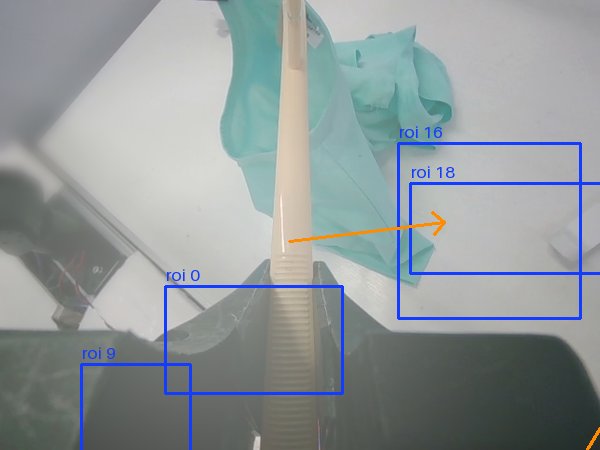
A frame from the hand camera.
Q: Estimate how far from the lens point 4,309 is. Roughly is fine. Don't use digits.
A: Five hundred forty millimetres
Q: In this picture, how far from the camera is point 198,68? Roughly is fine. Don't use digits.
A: Five hundred ninety-nine millimetres
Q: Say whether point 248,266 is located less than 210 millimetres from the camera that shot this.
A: No
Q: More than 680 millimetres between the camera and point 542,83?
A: No
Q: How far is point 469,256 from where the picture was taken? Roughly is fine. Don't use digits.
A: Three hundred seventy-six millimetres
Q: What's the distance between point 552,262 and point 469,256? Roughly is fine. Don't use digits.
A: Seventy-five millimetres
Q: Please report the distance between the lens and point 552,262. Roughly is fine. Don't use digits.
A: Three hundred fifty-one millimetres
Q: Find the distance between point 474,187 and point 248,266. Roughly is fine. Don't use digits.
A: Two hundred seventy-three millimetres
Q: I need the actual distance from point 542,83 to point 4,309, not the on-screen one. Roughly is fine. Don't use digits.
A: Seven hundred eighty-four millimetres
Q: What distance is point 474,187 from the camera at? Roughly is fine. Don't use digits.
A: Three hundred ninety-nine millimetres
